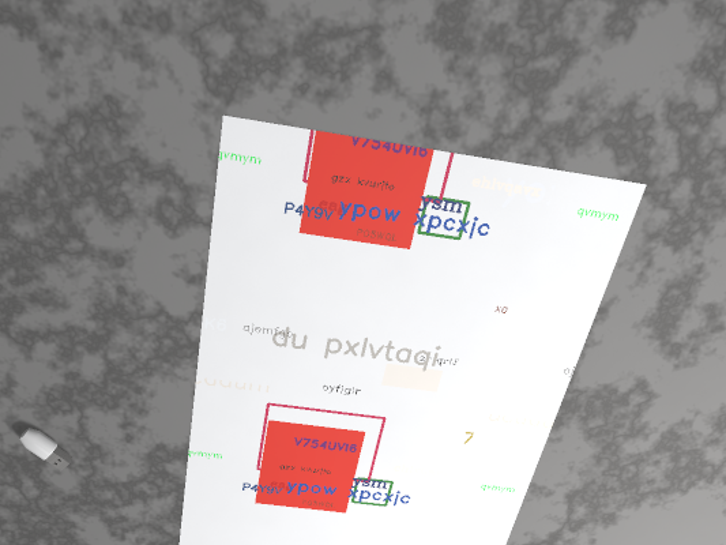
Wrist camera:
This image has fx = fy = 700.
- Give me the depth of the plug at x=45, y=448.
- Somewhere near 38.9cm.
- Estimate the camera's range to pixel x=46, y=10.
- Estimated at 30.4cm.
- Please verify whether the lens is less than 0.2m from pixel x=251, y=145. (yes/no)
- No.
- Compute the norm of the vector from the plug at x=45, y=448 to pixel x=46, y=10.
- Around 23.5cm, point to point.
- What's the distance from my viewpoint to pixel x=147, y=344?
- I'd say 37.6cm.
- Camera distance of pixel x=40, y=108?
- Depth: 32.1cm.
